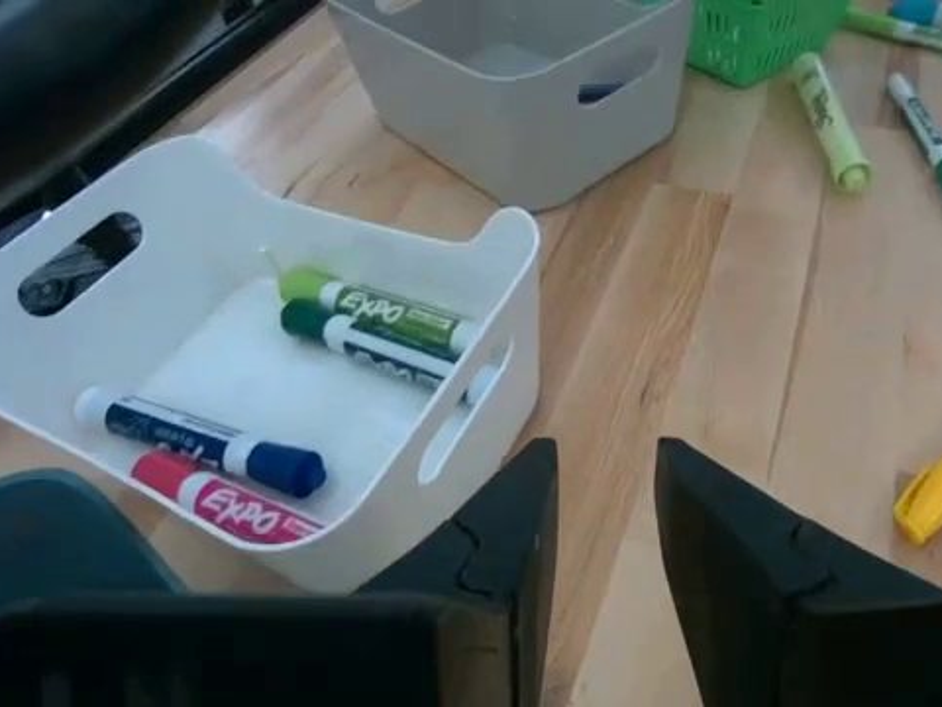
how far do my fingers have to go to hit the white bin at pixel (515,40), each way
Left: 38 millimetres, up: 117 millimetres, forward: 412 millimetres
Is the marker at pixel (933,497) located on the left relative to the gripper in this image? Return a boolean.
False
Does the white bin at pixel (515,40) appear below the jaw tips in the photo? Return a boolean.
False
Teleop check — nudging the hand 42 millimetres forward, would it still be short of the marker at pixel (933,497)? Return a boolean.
True
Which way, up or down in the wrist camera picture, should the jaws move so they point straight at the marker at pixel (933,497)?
Down
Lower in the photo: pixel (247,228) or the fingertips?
The fingertips
